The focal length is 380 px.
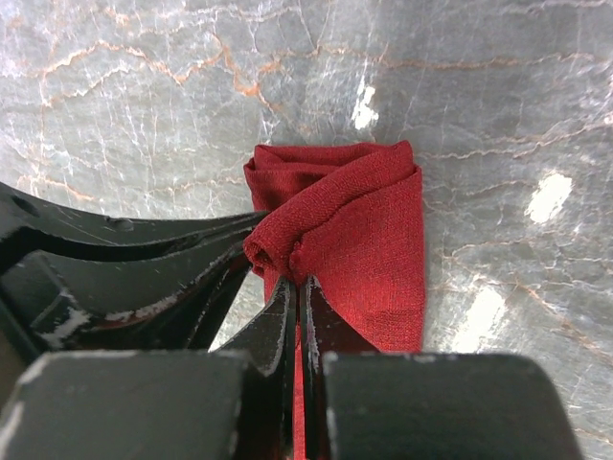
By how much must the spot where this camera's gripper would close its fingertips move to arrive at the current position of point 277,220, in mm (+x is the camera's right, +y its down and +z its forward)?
(-8, -24, -20)

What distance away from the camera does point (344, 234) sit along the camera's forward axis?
146mm

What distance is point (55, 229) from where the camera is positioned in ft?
0.322

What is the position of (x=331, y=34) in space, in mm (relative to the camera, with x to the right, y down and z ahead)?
(12, -89, 168)

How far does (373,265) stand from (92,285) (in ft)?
0.350

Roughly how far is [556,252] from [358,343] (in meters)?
0.118

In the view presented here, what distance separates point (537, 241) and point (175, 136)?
200mm

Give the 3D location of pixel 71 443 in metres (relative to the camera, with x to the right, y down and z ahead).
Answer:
(-0.019, 0.017, 0.029)

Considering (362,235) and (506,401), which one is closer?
(506,401)

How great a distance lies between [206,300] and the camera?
0.502 feet

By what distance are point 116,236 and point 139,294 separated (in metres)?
0.026

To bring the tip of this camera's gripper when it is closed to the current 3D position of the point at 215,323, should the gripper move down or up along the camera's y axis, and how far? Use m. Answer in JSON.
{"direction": "down", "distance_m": 0.021}

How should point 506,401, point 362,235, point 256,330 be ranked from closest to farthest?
point 506,401 → point 256,330 → point 362,235

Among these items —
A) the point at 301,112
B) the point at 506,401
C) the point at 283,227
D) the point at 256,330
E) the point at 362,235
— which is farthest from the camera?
the point at 301,112

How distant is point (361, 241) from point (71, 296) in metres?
0.104

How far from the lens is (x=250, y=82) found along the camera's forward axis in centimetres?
19.3

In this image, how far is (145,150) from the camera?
0.797 feet

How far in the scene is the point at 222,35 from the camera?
0.632 feet

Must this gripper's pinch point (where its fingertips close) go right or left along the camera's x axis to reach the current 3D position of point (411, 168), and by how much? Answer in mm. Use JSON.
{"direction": "right", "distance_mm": 48}

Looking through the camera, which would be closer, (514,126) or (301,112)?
(514,126)

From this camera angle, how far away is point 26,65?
273 mm

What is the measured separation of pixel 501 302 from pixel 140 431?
17.4 cm

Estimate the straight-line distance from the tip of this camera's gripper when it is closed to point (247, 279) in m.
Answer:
0.094

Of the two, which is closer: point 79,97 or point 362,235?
point 362,235

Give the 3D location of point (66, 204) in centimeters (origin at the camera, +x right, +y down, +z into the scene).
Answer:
(-19.4, -2.1, 30.3)

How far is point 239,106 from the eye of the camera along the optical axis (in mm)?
201

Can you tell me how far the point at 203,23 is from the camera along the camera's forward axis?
0.195m
